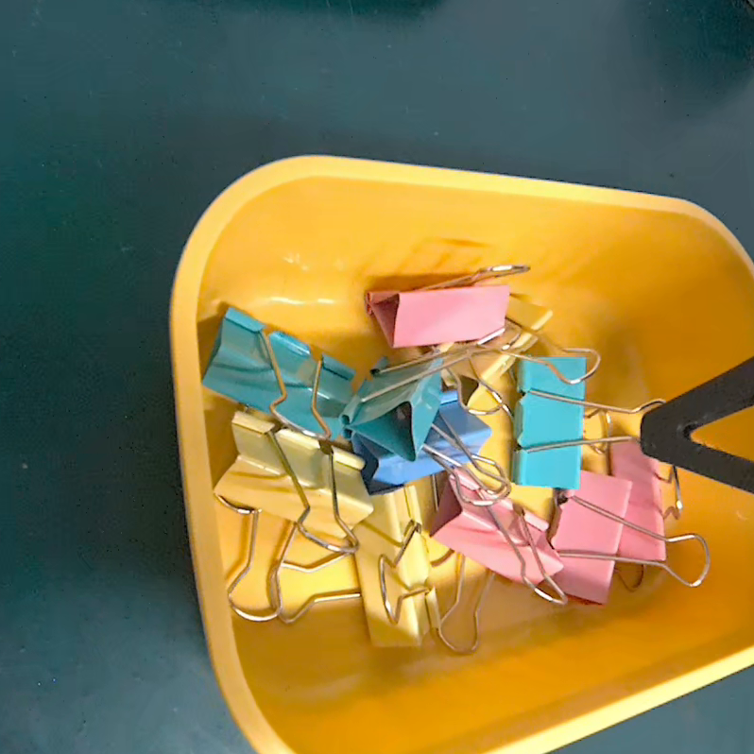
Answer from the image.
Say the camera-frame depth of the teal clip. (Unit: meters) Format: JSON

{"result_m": 0.257}

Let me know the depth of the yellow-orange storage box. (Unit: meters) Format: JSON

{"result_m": 0.179}

